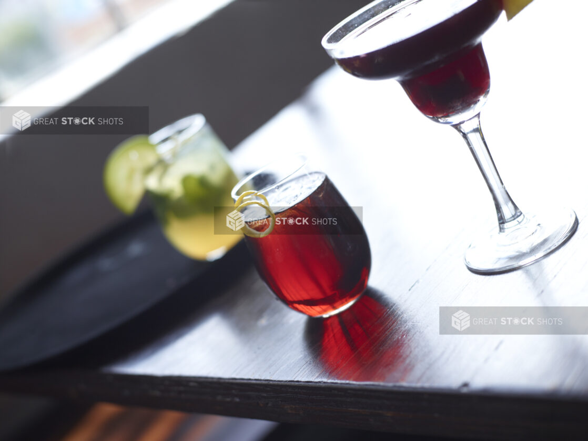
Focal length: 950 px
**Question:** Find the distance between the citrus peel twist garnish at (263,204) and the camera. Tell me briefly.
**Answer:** The camera sees the citrus peel twist garnish at (263,204) at a depth of 563 mm.

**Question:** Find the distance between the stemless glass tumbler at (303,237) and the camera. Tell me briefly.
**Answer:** The camera sees the stemless glass tumbler at (303,237) at a depth of 563 mm.

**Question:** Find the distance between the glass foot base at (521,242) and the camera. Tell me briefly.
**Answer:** The camera sees the glass foot base at (521,242) at a depth of 536 mm.

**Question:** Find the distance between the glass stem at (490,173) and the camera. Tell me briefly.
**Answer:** The camera sees the glass stem at (490,173) at a depth of 539 mm.

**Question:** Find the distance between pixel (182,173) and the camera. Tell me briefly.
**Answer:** The camera sees pixel (182,173) at a depth of 761 mm.

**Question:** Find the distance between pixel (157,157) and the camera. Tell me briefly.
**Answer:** The camera sees pixel (157,157) at a depth of 773 mm.

